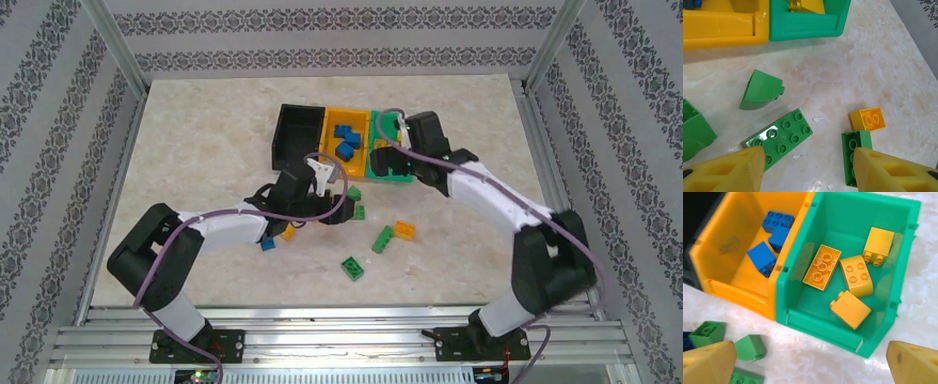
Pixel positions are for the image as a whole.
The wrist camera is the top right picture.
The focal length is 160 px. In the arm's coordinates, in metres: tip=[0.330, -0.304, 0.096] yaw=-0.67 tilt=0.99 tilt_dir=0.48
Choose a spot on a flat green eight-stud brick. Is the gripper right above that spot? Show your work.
Flat green eight-stud brick: pixel (781, 136)
Going straight down, the gripper lands at: (774, 158)
Offset right in the image ≈ 0.004 m
Offset up in the image ≈ 0.020 m
Image right, in the arm's axes = (cos(yaw), sin(yaw)) = (cos(-0.67), sin(-0.67)) = (0.784, -0.621)
Image up, in the arm's axes = (-sin(yaw), cos(yaw)) = (0.621, 0.784)
Move = offset right · image right + offset up · image up = 0.004 · (0.784, -0.621) + 0.020 · (0.621, 0.784) = (0.016, 0.013) m
New position = tip + move = (0.330, -0.304) + (0.016, 0.013) = (0.346, -0.291) m
Length of the move = √(0.016² + 0.013²) = 0.021 m
Lined up (within 0.02 m)? 0.021 ≥ 0.02, so no
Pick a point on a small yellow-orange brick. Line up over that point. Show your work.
Small yellow-orange brick: pixel (868, 119)
Going straight down, the gripper lands at: (774, 158)
Offset right in the image ≈ 0.132 m
Offset up in the image ≈ 0.054 m
Image right, in the arm's axes = (cos(yaw), sin(yaw)) = (cos(-0.67), sin(-0.67)) = (0.784, -0.621)
Image up, in the arm's axes = (-sin(yaw), cos(yaw)) = (0.621, 0.784)
Move = offset right · image right + offset up · image up = 0.132 · (0.784, -0.621) + 0.054 · (0.621, 0.784) = (0.137, -0.040) m
New position = tip + move = (0.330, -0.304) + (0.137, -0.040) = (0.467, -0.344) m
Length of the move = √(0.137² + (-0.040)²) = 0.143 m
Lined up to begin with (within 0.02 m)? 0.143 ≥ 0.02, so no
